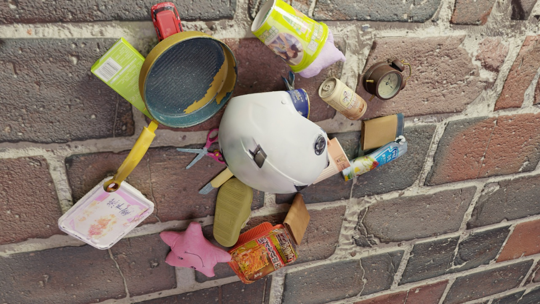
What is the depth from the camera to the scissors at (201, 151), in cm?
89.8
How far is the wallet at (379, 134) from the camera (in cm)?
102.6
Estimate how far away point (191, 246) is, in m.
0.982
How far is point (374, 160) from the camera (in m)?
1.025
